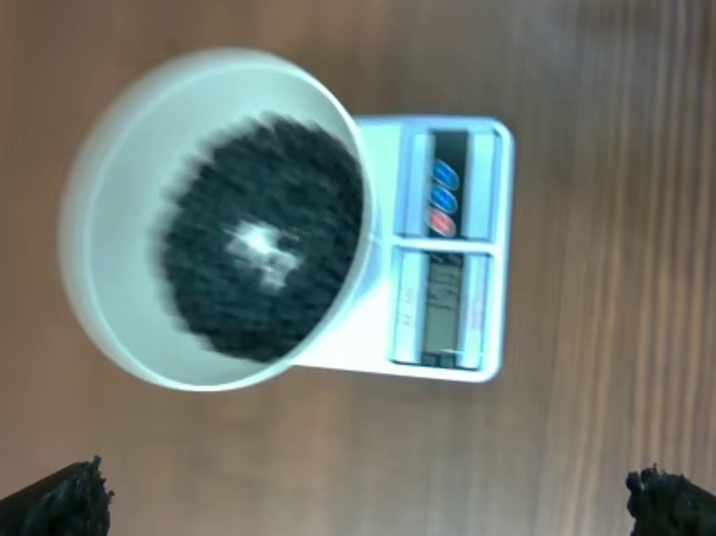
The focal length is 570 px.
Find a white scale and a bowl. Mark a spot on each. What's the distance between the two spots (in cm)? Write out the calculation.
White scale: pixel (419, 329), depth ~ 32.0 cm
Bowl: pixel (226, 88), depth ~ 29.9 cm
Gap across the image ~ 16.5 cm
Depth gap = 32.0 - 29.9 = 2.1 cm
Distance = sqrt(gap across the image**2 + depth gap**2) = sqrt(16.5**2 + 2.1**2) = 16.6 cm
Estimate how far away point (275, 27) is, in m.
0.39
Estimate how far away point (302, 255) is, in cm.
31.1
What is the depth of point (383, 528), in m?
0.33
